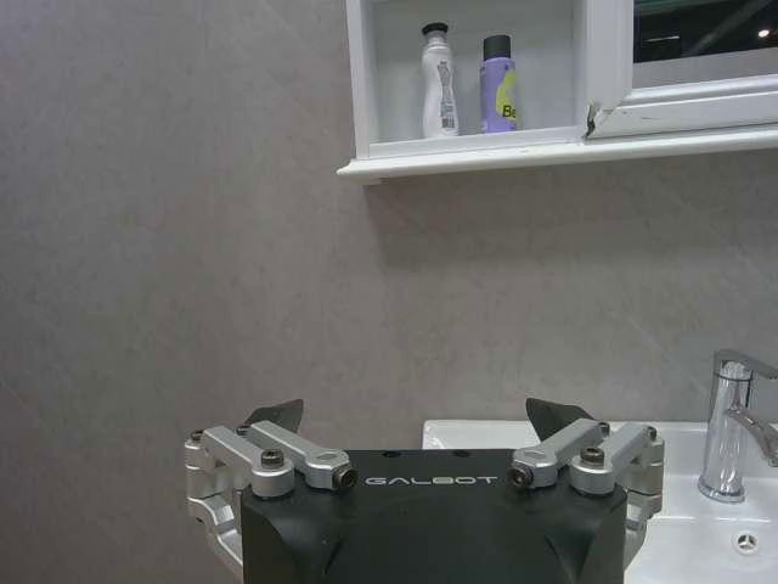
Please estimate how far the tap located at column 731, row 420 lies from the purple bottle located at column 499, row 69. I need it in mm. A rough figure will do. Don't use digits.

Five hundred twelve millimetres.

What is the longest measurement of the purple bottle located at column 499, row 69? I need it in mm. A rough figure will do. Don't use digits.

One hundred eighteen millimetres.

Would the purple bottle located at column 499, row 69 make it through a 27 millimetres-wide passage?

No.

